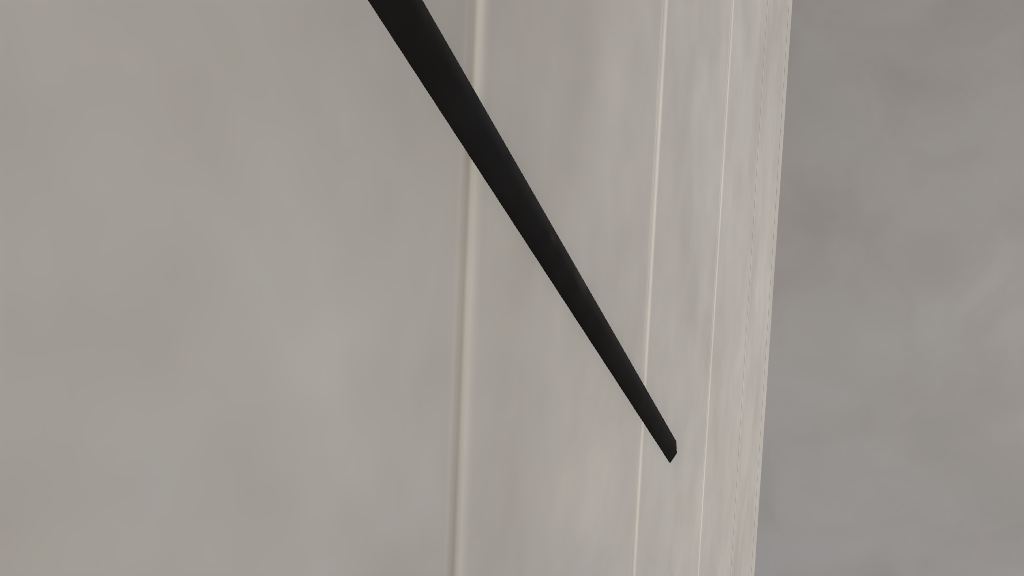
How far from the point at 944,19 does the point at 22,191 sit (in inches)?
109.33

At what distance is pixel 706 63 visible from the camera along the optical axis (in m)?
0.61

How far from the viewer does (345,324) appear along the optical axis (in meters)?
0.20

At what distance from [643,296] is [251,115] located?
1.129 ft

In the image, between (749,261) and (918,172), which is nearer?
(749,261)

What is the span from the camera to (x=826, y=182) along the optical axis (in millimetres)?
2573

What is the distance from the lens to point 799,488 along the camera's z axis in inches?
104.35

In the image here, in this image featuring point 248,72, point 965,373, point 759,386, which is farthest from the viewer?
point 965,373

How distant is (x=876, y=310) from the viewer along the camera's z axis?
2536 mm

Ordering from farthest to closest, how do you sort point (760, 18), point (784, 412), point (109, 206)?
point (784, 412)
point (760, 18)
point (109, 206)

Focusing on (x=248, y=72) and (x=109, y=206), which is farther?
(x=248, y=72)

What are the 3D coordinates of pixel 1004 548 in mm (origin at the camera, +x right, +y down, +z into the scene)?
(1452, 768, 2434)

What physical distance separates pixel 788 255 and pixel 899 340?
41.5 centimetres

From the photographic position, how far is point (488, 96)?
26.8 cm

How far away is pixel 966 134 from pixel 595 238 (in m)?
2.44

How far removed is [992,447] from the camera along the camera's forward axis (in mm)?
2433

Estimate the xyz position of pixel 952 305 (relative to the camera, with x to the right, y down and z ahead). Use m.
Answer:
(1.310, 0.052, 2.455)

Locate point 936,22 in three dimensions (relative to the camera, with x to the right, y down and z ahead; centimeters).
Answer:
(125.1, -78.3, 243.4)

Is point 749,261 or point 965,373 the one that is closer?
point 749,261

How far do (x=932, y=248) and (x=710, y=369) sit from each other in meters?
2.05

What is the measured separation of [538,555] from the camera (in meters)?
0.34

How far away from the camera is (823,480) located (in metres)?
2.62

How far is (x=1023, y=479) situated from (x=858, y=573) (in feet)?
1.83
